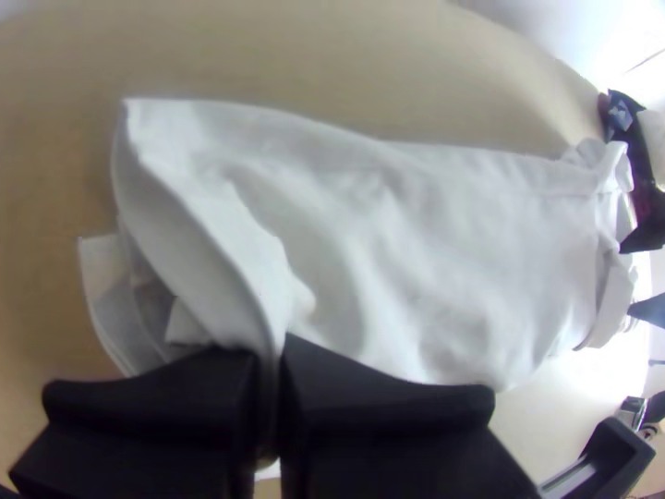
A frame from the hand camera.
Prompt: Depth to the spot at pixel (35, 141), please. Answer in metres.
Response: 0.122 m.

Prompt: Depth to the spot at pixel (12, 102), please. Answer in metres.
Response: 0.114 m.

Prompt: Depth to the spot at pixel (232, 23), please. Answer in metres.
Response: 0.177 m.

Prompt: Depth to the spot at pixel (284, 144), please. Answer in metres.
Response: 0.168 m.

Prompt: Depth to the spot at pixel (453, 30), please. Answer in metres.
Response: 0.262 m.

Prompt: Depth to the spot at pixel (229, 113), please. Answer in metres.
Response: 0.164 m.

